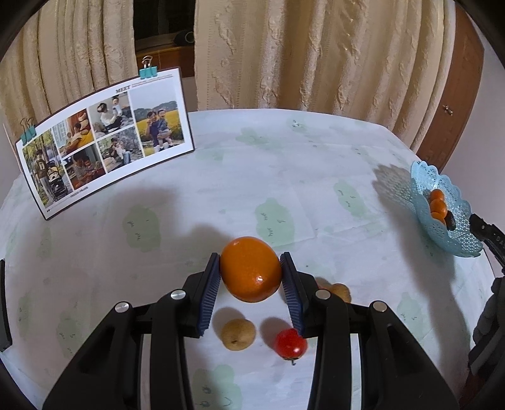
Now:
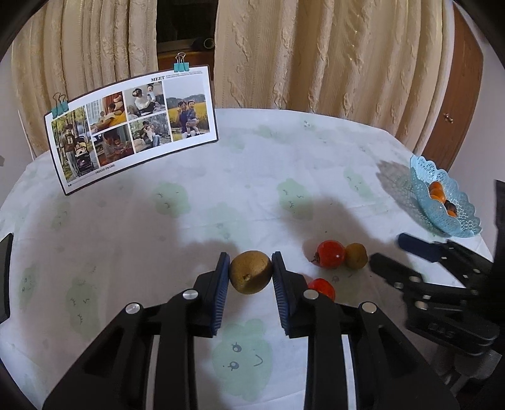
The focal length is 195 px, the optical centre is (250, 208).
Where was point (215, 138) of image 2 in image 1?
[191, 148]
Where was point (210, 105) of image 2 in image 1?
[184, 112]
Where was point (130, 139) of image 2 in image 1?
[99, 159]
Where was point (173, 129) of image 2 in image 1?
[143, 144]
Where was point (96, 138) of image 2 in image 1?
[66, 161]
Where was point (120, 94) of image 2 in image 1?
[84, 111]
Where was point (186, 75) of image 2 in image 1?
[154, 81]
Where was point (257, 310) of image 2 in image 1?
[224, 359]
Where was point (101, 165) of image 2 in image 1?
[75, 188]
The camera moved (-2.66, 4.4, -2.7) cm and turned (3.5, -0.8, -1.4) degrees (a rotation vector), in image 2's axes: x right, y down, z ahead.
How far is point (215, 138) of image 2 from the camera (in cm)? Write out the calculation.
Same point in image 1: (191, 148)
Lens distortion: small
Corrected for the turn = (191, 148) rotated by (-3.5, 0.8, 1.4) degrees = (196, 160)
Parallax in y = 160 − 138 = 22 px
Pixels from centre = 160 − 208 = -48 px
Depth = (focal length × move down − pixels from centre × move ahead) ÷ parallax = (195 × 4.4 − (-48) × (-2.7)) ÷ 22 = (858 − 129.6) ÷ 22 = 728.4 ÷ 22 = 33.1 cm
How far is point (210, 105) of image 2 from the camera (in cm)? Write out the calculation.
Same point in image 1: (184, 112)
Lens distortion: too large to triangulate
Depth by eye ≈ 29.7 cm
